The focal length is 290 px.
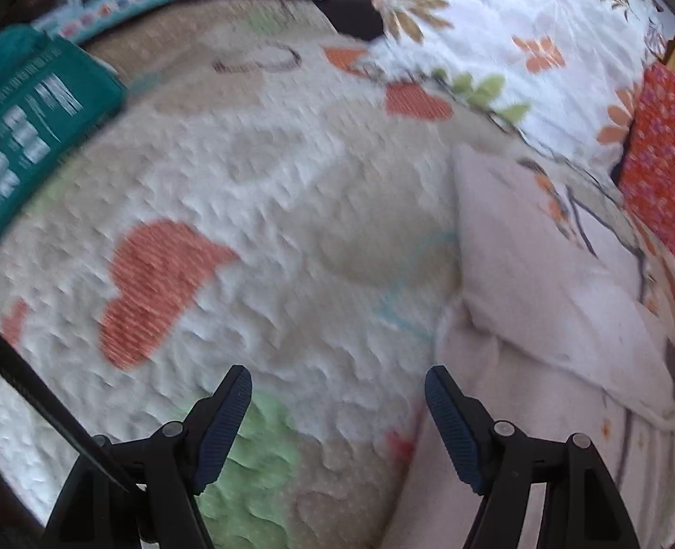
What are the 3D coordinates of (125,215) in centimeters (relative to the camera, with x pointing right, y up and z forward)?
(-14.4, 4.3, 15.7)

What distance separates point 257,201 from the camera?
179 mm

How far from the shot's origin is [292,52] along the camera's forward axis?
30.4 centimetres

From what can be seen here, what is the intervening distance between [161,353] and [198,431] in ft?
0.239

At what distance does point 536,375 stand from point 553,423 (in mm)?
38

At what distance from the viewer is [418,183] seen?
22.2 cm

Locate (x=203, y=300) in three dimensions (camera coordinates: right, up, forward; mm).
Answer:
(-69, -13, 138)

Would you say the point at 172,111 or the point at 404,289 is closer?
the point at 404,289

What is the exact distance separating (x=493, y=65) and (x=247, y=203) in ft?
1.133

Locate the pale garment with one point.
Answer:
(546, 307)

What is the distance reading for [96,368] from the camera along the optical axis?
11.0 centimetres

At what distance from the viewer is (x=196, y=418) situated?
7.1 cm

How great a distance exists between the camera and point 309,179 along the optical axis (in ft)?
0.642

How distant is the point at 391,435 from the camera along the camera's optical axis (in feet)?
0.410

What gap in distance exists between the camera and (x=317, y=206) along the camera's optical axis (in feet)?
0.614

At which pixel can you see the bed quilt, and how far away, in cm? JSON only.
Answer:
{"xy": [258, 203], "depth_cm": 17.8}

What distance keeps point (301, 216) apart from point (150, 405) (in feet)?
0.459

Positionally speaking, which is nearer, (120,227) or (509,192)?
(120,227)
